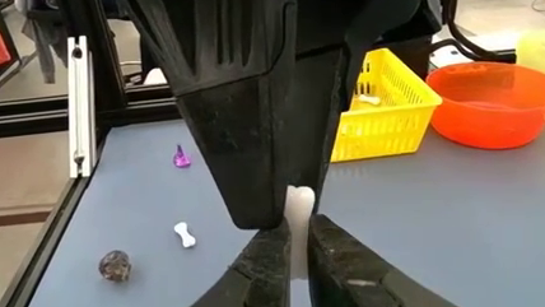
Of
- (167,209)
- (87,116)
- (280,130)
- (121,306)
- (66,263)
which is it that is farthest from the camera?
(87,116)

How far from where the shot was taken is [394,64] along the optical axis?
0.444 m

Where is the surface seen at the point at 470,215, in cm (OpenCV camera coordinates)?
(15.1, 4.8, 32.1)

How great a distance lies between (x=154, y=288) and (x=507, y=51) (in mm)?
505

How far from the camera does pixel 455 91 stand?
46.6cm

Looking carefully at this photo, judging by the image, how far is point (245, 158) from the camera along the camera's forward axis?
4.00 inches

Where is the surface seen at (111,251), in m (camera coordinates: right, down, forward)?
(-0.124, 0.075, 0.313)

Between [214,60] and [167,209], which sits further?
[167,209]

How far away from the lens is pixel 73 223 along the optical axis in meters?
0.346

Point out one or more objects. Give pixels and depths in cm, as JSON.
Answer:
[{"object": "thin white stick", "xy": [298, 204], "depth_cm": 10.7}]

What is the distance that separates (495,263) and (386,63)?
253 millimetres

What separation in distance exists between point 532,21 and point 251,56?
3.739 m

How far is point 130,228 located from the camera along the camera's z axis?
33.4 cm

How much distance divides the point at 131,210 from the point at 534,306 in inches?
11.82

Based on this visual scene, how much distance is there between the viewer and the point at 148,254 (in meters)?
0.307

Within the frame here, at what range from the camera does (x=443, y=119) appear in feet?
1.323

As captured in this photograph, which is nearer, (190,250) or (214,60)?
(214,60)

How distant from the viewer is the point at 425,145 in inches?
16.13
